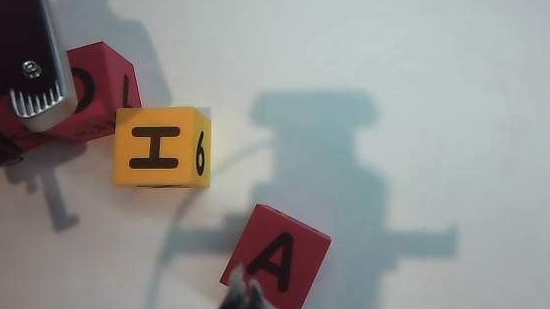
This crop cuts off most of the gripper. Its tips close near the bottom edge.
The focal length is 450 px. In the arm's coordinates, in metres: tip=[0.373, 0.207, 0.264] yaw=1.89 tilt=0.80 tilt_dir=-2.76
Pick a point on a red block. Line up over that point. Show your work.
Red block: at (105, 79)
Where the gripper would land: (294, 257)
Gap right in the picture ≈ -0.125 m
Gap up in the picture ≈ 0.109 m
Picture right, in the arm's axes = (cos(yaw), sin(yaw)) = (cos(1.89), sin(1.89)) = (-0.314, 0.949)
Picture up, in the arm's axes = (-sin(yaw), cos(yaw)) = (-0.949, -0.314)
Move = gap right * picture right + gap up * picture up = -0.125 * (-0.314, 0.949) + 0.109 * (-0.949, -0.314) = (-0.064, -0.153) m
Goal = tip + move = (0.373, 0.207) + (-0.064, -0.153) = (0.309, 0.054) m
Length of the move = sqrt((-0.064)^2 + (-0.153)^2) = 0.166 m
Already lined up (within 0.02 m)? 0.166 >= 0.02, so no
